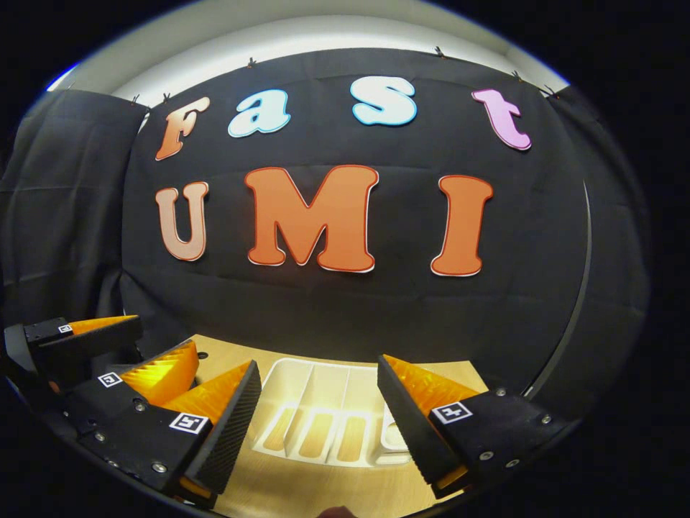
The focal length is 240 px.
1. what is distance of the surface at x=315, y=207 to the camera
Roughly 22.2 inches.
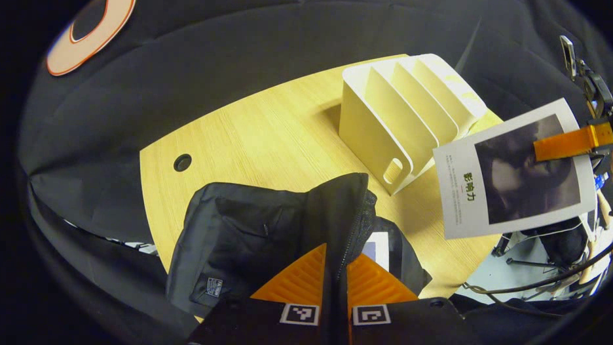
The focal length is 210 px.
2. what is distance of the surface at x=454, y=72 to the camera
Roughly 15.3 inches.
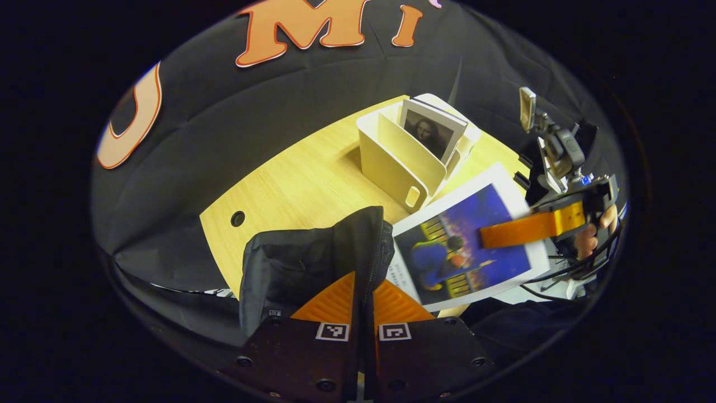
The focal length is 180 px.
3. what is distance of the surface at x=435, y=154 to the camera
Roughly 16.2 inches.
